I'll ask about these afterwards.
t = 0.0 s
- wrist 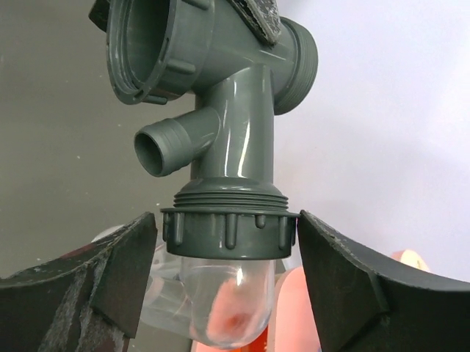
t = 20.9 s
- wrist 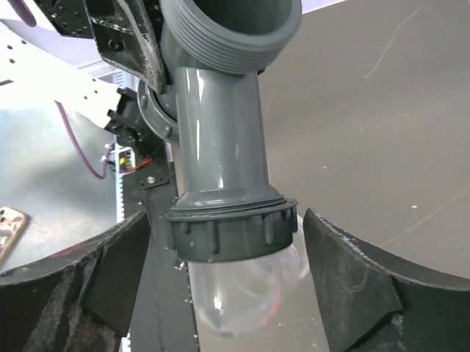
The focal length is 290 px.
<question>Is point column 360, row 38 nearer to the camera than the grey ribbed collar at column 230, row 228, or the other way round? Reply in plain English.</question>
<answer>The grey ribbed collar at column 230, row 228, by the look of it.</answer>
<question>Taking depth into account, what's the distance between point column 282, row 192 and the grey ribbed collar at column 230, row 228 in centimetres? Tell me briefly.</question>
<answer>Around 43.5 cm, point to point.</answer>
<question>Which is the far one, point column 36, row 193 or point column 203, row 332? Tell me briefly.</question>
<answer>Looks like point column 36, row 193.</answer>
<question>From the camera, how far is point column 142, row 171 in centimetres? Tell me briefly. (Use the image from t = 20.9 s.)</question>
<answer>Close to 59.9 cm.</answer>
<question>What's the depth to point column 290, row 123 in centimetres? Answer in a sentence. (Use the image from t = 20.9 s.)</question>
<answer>The depth is 58.8 cm.</answer>
